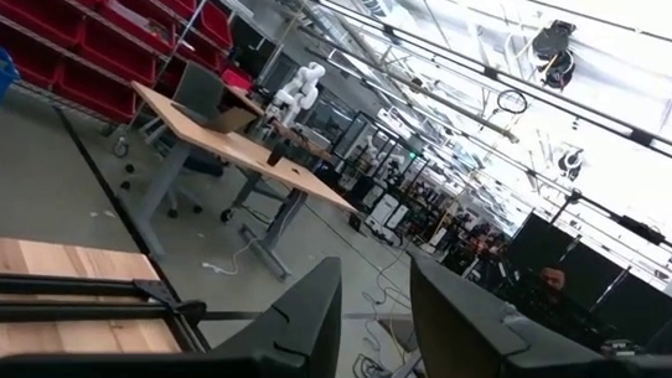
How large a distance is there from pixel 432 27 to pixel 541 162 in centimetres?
221.2

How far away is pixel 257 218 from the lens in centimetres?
396.2

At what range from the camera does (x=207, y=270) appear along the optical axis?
2.585 metres

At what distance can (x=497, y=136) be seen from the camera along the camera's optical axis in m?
5.229

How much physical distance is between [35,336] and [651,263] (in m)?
4.377

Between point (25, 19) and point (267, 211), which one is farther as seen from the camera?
point (267, 211)

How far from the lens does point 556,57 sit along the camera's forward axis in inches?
156.49

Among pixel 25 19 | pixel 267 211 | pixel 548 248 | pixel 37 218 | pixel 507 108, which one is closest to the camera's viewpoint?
pixel 37 218

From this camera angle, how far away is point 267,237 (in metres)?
3.409

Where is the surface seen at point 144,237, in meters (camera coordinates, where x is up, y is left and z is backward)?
(-0.295, 1.166, -2.404)

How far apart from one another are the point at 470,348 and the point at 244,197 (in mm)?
3564

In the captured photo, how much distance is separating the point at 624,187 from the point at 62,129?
5.422 metres

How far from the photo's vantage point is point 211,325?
2116 mm

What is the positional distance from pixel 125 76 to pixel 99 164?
0.743 metres

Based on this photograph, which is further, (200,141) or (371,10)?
(371,10)

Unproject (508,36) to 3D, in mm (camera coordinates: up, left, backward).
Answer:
(1641, -1862, -4344)

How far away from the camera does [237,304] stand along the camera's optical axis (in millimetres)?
2460

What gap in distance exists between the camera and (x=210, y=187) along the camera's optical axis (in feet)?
13.046

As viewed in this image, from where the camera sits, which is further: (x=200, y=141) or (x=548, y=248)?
(x=548, y=248)

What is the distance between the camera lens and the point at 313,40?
567.5cm

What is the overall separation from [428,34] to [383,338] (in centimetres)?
399.3

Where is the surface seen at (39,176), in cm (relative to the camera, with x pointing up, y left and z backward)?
(7.3, 177.4, -235.3)

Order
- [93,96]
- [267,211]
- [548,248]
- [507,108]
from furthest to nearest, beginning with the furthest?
[507,108]
[267,211]
[548,248]
[93,96]
